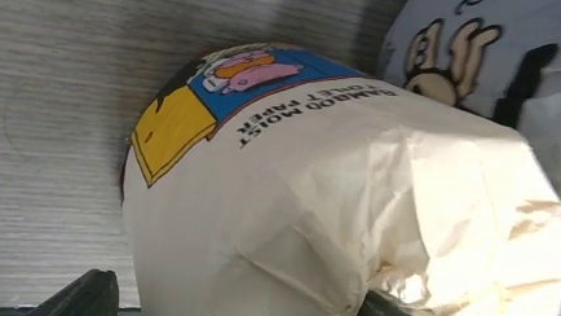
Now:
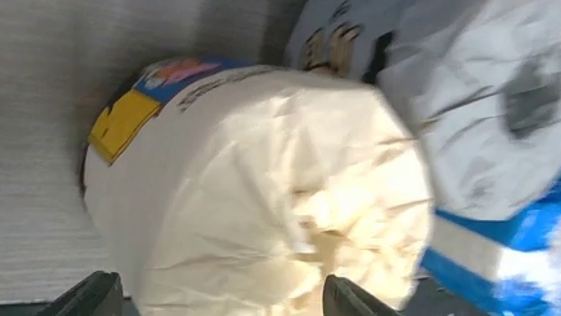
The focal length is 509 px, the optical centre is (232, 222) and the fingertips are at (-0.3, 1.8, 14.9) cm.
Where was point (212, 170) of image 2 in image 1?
[274, 241]
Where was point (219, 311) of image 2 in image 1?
out of view
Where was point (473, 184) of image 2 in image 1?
out of view
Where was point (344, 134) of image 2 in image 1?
[468, 201]
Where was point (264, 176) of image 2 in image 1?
[344, 248]
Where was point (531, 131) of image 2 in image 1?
out of view
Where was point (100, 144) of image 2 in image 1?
[141, 152]
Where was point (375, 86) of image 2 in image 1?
[519, 128]
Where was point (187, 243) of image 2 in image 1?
out of view
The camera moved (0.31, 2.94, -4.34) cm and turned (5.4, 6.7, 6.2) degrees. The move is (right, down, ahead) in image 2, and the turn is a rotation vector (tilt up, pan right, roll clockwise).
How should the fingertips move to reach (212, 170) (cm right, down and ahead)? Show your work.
In image 1: (274, 241)
Lens distortion: small
Without the rotation = (274, 241) rotated by (-5.4, -6.7, -6.2) degrees = (219, 288)
Parallax in y = 288 - 170 = 118 px
Pixels from centre = 288 - 222 = 66 px
Depth = (focal length * move down - pixels from centre * move ahead) / parallax = (509 * 2.94 - 66 * (-4.34)) / 118 = (1496.46 - (-286.44)) / 118 = 1782.9 / 118 = 15.1 cm
Right of the camera = (x - centre x) * depth / focal length = (212 - 232) * 15.1 / 509 = -0.6 cm
Down from the camera = (y - centre y) * depth / focal length = (170 - 222) * 15.1 / 509 = -1.5 cm
Offset = (right, down, depth) - fingertips = (-0.6, -1.5, 15.1) - (-0.3, 1.8, 14.9) = (-0.3, -3.3, 0.2) cm
Would closing now pinch that exact spot? no
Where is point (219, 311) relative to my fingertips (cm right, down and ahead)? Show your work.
In image 1: out of view, so can't triangulate
Depth ≈ 16.3 cm
Right of the camera = (x - centre x) * depth / focal length = (219 - 232) * 16.3 / 509 = -0.4 cm
Down from the camera = (y - centre y) * depth / focal length = (311 - 222) * 16.3 / 509 = 2.9 cm
Offset = (right, down, depth) - fingertips = (-0.4, 2.9, 16.3) - (-0.3, 1.8, 14.9) = (-0.1, 1.1, 1.4) cm
Would closing now pinch that exact spot? maybe
